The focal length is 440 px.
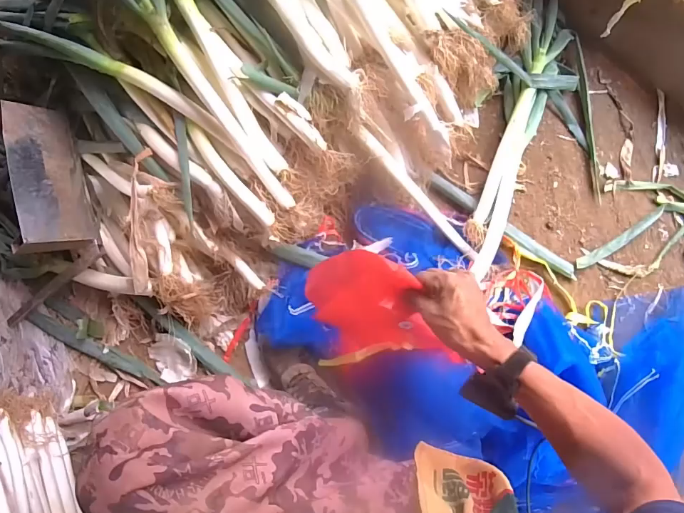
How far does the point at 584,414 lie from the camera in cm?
35.4

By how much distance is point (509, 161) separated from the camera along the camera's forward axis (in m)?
0.766

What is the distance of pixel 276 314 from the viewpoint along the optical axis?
70.9cm

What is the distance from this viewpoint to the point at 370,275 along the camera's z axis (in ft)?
1.808

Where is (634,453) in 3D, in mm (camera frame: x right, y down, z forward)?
(266, 175, 303)

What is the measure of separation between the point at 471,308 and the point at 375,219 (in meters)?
0.303

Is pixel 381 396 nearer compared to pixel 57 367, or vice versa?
pixel 381 396

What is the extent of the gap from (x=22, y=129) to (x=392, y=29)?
0.653 metres

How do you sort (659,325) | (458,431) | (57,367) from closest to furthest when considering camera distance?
(458,431) → (659,325) → (57,367)

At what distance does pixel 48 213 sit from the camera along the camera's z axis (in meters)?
0.608

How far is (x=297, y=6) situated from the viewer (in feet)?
1.862

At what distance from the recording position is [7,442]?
17.55 inches

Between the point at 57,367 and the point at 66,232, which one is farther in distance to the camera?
the point at 57,367

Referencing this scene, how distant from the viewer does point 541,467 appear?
56.3 centimetres

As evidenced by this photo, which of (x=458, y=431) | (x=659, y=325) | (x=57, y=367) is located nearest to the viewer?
(x=458, y=431)

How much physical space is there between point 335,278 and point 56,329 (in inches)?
25.56

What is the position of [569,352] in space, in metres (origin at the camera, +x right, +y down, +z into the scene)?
(0.342, 0.139, 0.584)

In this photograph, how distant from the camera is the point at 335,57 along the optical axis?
1.950 ft

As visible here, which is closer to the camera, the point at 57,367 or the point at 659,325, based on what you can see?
the point at 659,325

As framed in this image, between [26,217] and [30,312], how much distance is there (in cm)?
34.9

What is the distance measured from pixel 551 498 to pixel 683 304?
49.0 centimetres

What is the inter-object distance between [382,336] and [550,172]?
18.72 inches

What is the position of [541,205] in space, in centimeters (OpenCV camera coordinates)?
(37.7, -10.3, 77.2)
